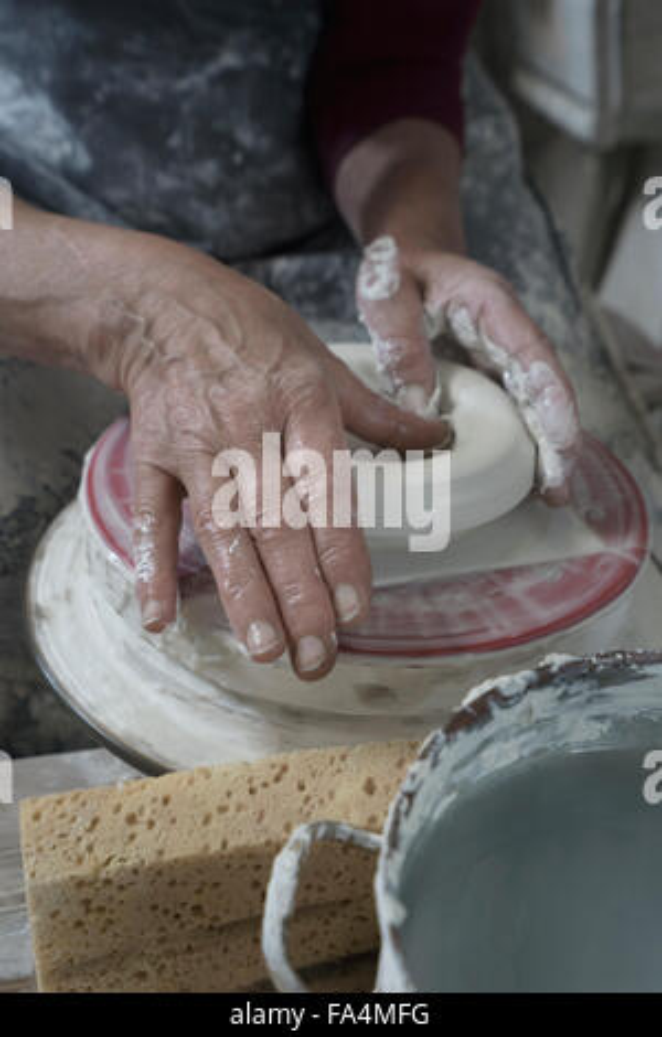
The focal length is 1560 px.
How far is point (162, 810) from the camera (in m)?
0.532
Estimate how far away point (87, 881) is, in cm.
51.3
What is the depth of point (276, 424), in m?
0.606
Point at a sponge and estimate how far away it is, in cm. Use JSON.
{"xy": [193, 861], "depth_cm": 51.8}
